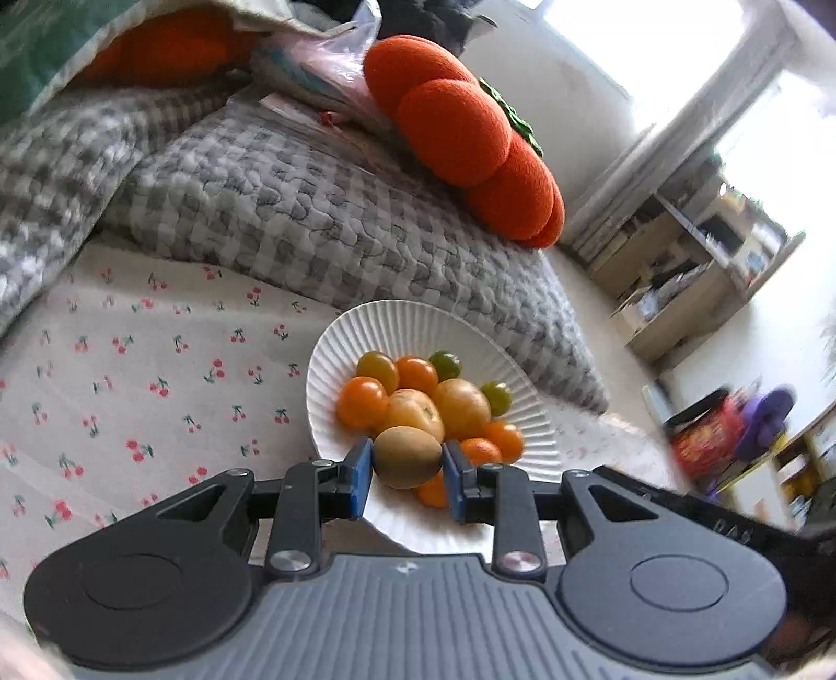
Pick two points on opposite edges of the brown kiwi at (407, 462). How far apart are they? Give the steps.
Physical size ≈ 2.4 cm
Opposite edges: (407, 426), (407, 489)
Size in pixels = 489 − 426 = 63 px
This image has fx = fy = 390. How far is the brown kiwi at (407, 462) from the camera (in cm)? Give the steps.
Depth = focal length × physical size / size in pixels = 390 × 2.4 / 63 = 14.9 cm
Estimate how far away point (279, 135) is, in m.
0.339
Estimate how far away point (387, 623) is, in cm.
4.7
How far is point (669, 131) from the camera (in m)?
1.521
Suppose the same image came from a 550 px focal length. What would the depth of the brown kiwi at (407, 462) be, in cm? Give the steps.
Depth = focal length × physical size / size in pixels = 550 × 2.4 / 63 = 21.0 cm
